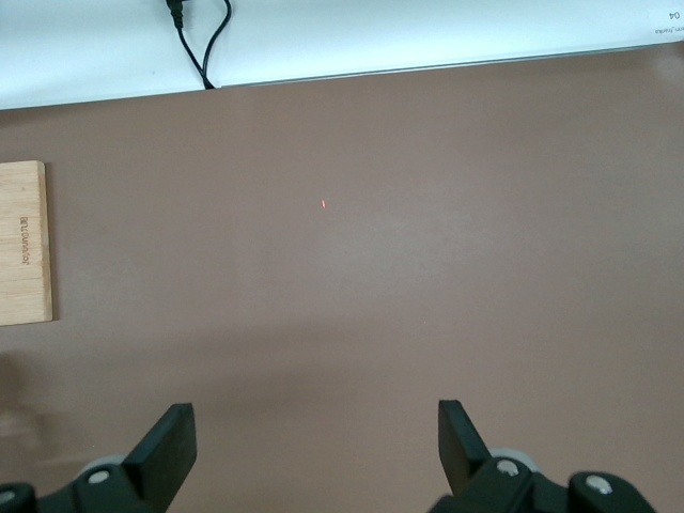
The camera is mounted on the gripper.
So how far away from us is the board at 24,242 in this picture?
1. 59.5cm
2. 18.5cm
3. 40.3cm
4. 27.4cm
1
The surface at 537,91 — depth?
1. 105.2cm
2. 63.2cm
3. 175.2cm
2
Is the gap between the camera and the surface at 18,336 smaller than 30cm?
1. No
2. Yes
1
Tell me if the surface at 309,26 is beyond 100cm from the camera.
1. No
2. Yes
1
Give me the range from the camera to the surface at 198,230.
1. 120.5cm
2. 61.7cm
2
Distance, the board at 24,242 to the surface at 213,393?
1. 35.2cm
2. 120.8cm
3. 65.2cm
1
